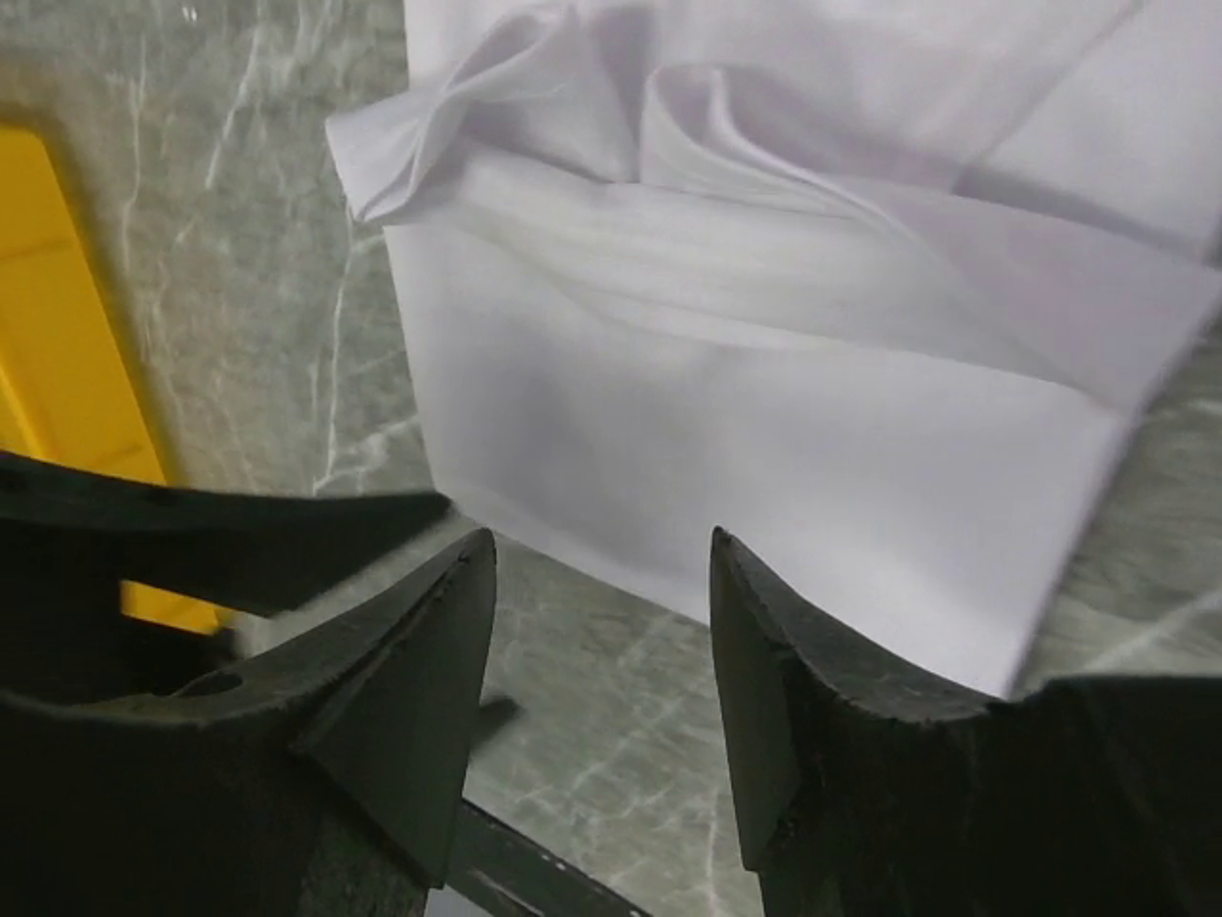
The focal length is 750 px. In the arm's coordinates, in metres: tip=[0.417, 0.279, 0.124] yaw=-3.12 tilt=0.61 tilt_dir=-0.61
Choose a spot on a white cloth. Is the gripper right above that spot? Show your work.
White cloth: at (701, 304)
Spot straight below the gripper: (781, 366)
Error right in the picture ≈ -0.020 m
Error up in the picture ≈ 0.021 m
Picture right, in the arm's axes = (cos(yaw), sin(yaw)) = (cos(-3.12), sin(-3.12)) = (-1.000, -0.022)
Picture up, in the arm's axes = (-sin(yaw), cos(yaw)) = (0.022, -1.000)
Move = error right × picture right + error up × picture up = -0.020 × (-1.000, -0.022) + 0.021 × (0.022, -1.000) = (0.020, -0.021) m
New position = tip + move = (0.417, 0.279) + (0.020, -0.021) = (0.437, 0.258) m
Distance to move = √(0.020² + (-0.021)²) = 0.029 m
Lined up (within 0.02 m)? 0.029 ≥ 0.02, so no
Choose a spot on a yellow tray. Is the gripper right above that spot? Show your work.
Yellow tray: at (69, 392)
Spot straight below the gripper: (781, 366)
Error right in the picture ≈ -0.376 m
Error up in the picture ≈ -0.078 m
Picture right, in the arm's axes = (cos(yaw), sin(yaw)) = (cos(-3.12), sin(-3.12)) = (-1.000, -0.022)
Picture up, in the arm's axes = (-sin(yaw), cos(yaw)) = (0.022, -1.000)
Move = error right × picture right + error up × picture up = -0.376 × (-1.000, -0.022) + (-0.078) × (0.022, -1.000) = (0.374, 0.086) m
New position = tip + move = (0.417, 0.279) + (0.374, 0.086) = (0.791, 0.365) m
Distance to move = √(0.374² + 0.086²) = 0.384 m
Lined up (within 0.02 m)? 0.384 ≥ 0.02, so no
